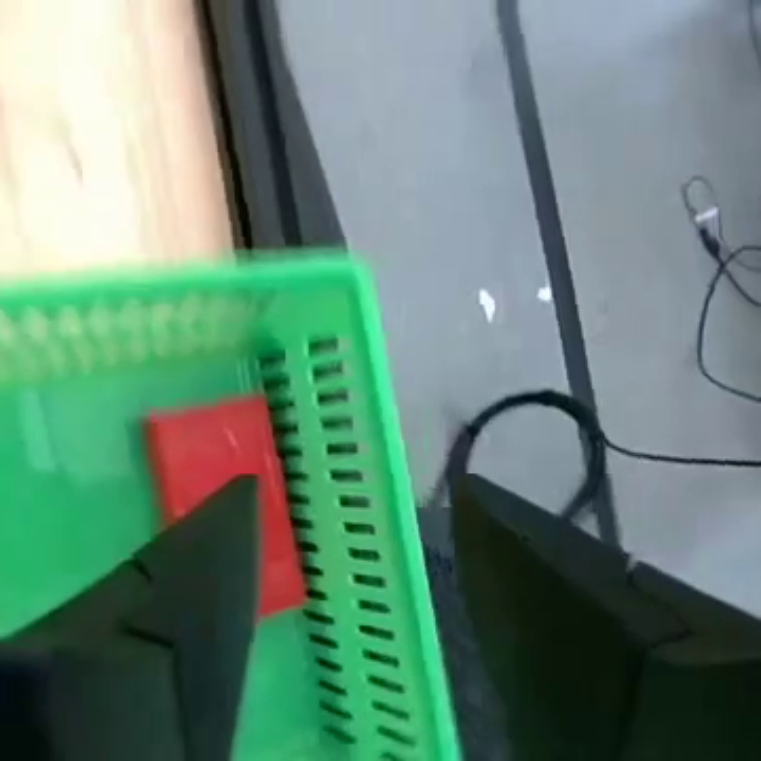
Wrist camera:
Q: What's the lateral misalignment of the red block at (x=212, y=444) relative to the jaws in centimeters? Format: JSON Use signs: + is left.
A: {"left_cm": 3.1}
Q: How distant is the green basket at (x=11, y=377) from the gripper fingertips in centimeters? Format: JSON
A: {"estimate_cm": 10.1}
Q: Determine the axial distance between the fingertips and the red block at (x=212, y=444). Use centimeters. Format: JSON
A: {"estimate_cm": 7.0}
